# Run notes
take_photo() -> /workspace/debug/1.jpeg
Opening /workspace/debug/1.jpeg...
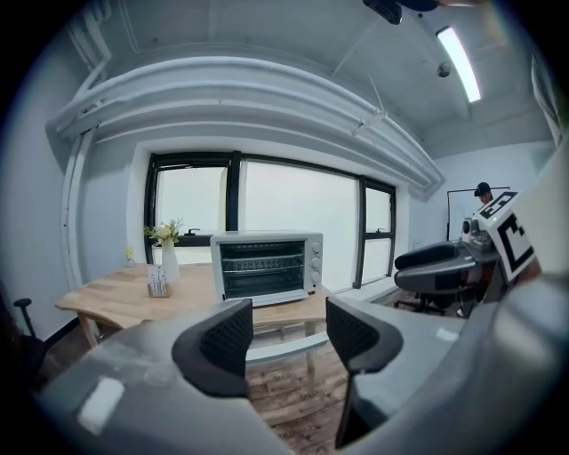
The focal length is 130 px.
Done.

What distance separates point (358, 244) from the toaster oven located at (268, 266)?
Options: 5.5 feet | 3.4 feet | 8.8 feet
5.5 feet

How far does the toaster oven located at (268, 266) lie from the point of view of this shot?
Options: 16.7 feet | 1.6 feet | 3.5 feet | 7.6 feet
1.6 feet

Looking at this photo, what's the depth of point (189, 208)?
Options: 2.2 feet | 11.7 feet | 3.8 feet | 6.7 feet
3.8 feet

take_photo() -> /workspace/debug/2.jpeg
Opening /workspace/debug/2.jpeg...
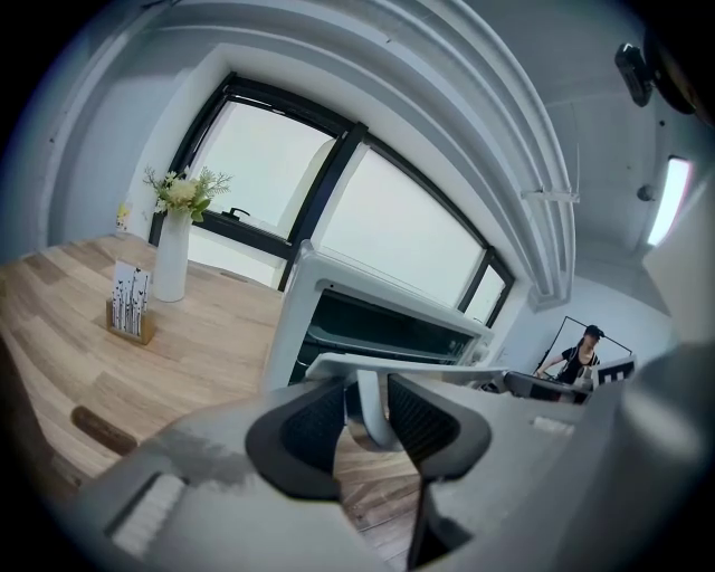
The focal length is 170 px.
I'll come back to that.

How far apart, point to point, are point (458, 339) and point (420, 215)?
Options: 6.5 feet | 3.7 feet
3.7 feet

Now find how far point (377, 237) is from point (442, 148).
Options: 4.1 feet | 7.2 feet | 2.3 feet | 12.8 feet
2.3 feet

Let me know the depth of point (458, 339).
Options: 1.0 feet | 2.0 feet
1.0 feet

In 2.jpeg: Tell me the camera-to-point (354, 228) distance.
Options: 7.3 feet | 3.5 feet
3.5 feet

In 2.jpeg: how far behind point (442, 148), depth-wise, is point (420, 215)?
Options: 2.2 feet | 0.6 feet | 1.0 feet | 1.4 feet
1.4 feet

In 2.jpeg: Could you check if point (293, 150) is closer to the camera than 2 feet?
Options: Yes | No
No

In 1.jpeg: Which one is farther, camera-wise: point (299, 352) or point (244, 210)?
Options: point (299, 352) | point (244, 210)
point (244, 210)

